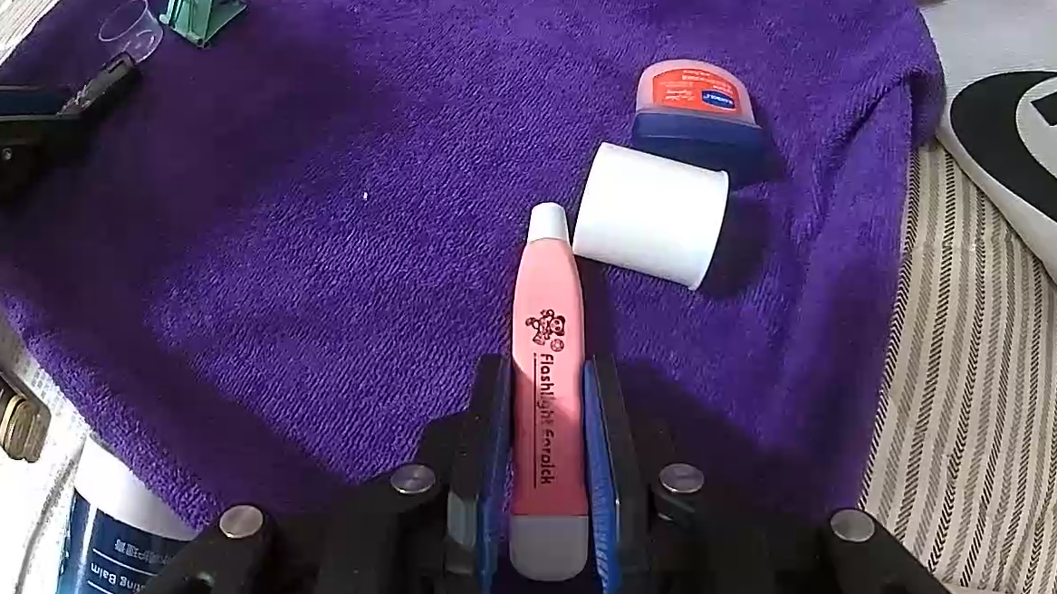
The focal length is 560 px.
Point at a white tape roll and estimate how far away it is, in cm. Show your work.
Pixel: (653, 213)
Opposite edges: (583, 195), (718, 233)
Span in the image = sqrt((718 - 583)^2 + (233 - 195)^2) = 140 px
Physical span: about 3.1 cm
Distance = focal length * physical span / span in the image = 560 * 3.1 / 140 = 12.4 cm
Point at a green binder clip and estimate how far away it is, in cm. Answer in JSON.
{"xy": [200, 8], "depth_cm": 17.7}
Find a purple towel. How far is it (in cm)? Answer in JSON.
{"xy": [271, 273], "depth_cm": 13.8}
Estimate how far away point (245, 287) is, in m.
0.136
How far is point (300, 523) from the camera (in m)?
0.071
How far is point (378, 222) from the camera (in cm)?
14.6
